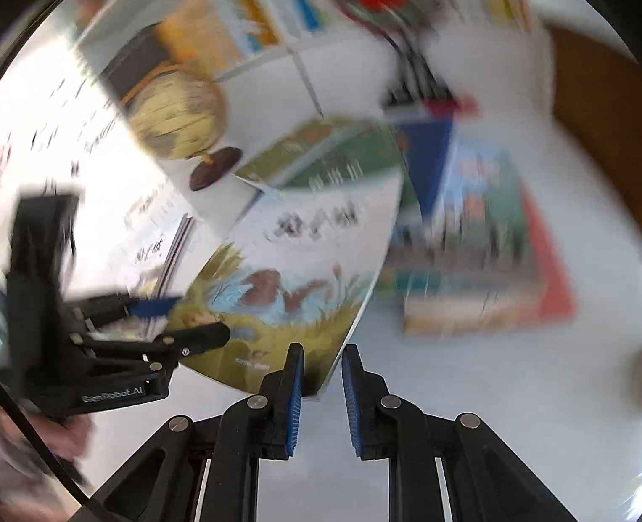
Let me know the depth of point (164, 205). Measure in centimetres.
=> 52.2
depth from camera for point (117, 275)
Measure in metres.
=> 0.424
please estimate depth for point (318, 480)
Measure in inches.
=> 5.5
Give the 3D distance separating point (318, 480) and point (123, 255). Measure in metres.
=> 0.584
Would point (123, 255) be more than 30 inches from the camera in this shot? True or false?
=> False.
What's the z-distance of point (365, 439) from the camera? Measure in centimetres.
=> 6.1
